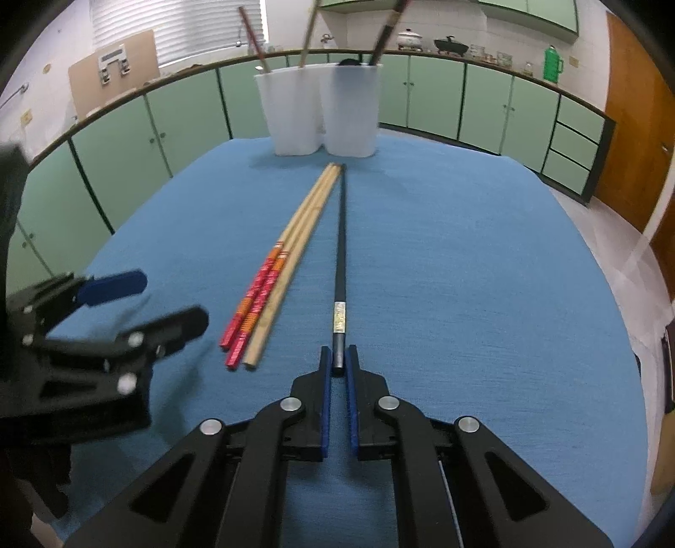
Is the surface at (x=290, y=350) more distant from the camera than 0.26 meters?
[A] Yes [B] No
B
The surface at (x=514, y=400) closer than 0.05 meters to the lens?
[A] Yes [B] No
B
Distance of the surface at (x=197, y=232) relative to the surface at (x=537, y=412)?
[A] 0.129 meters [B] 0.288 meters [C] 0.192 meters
B
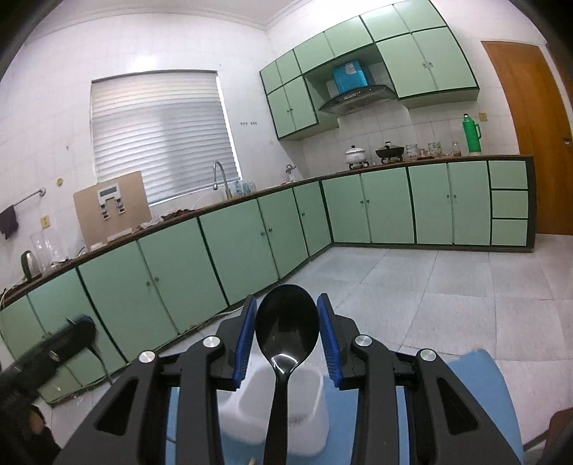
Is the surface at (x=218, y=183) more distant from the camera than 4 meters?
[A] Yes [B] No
B
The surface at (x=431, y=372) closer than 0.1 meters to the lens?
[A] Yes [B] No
A
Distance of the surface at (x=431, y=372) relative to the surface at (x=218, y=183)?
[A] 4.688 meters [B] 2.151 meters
B
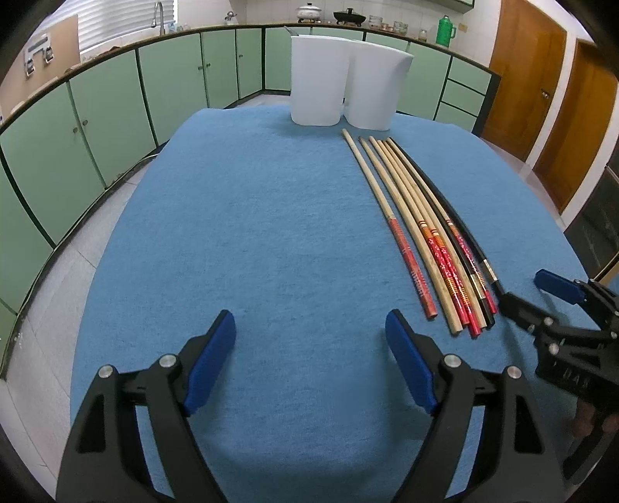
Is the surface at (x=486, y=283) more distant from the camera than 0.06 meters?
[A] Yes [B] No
A
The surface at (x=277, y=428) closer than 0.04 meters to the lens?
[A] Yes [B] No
B
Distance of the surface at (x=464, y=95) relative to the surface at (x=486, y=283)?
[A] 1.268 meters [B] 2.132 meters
B
